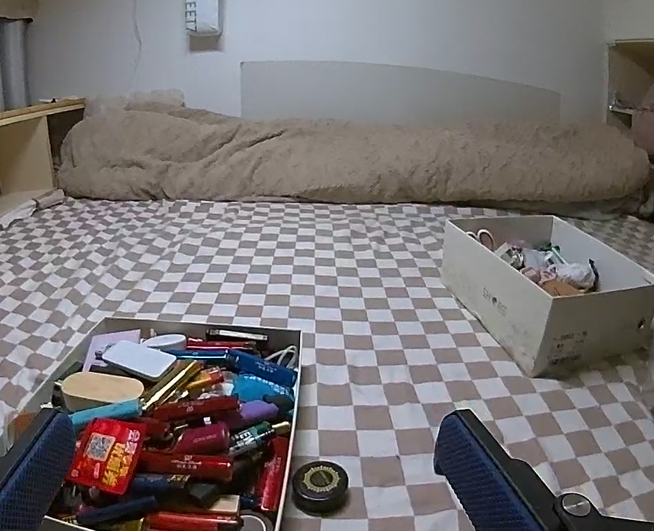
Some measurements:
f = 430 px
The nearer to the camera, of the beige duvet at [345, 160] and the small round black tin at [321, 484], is the small round black tin.
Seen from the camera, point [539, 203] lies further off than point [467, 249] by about 43.1 cm.
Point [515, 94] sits 122.9 cm from the camera.
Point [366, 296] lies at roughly 63.8 cm from the camera.
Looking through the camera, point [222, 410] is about 31.0 cm away.
